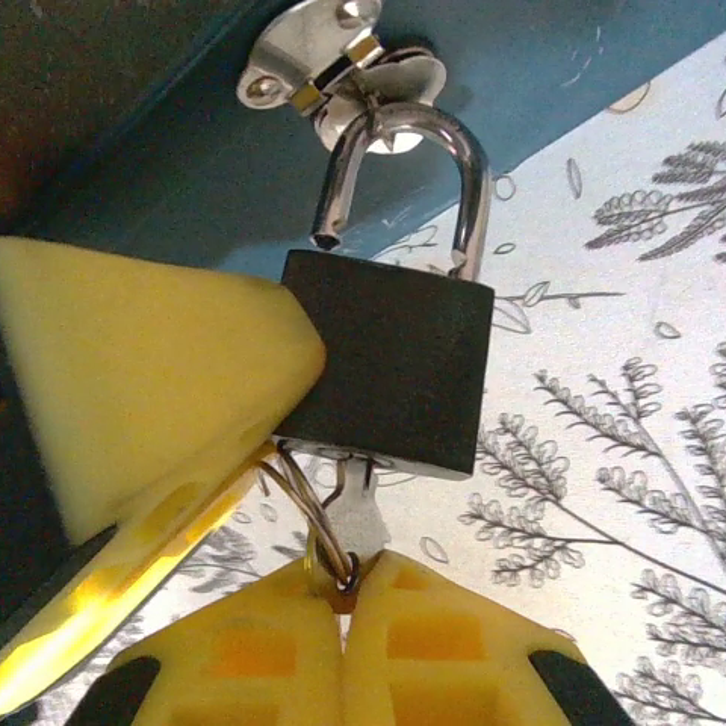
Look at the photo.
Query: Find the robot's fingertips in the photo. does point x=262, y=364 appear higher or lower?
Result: In the photo, point x=262, y=364 appears higher than the robot's fingertips.
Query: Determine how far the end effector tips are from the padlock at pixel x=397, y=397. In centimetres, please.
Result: 3.4 cm, roughly.
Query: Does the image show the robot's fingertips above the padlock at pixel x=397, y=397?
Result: No.
